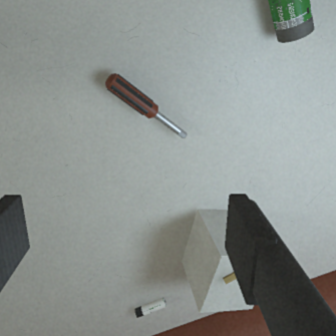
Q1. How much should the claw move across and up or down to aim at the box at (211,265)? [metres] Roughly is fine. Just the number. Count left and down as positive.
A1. (-0.08, 0.18)

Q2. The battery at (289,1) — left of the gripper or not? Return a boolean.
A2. False

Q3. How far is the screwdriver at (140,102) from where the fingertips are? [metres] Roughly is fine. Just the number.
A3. 0.19

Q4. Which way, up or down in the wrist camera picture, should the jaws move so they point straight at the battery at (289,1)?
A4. up

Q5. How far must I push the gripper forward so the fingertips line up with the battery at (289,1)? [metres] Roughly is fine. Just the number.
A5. 0.19

